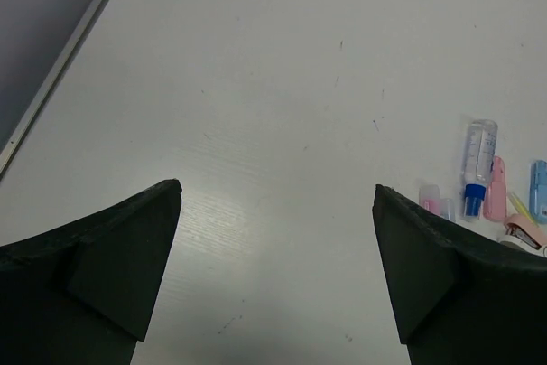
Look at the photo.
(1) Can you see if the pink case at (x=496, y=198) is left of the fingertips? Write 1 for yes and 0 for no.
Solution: 0
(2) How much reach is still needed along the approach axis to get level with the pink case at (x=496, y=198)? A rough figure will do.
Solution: 15 centimetres.
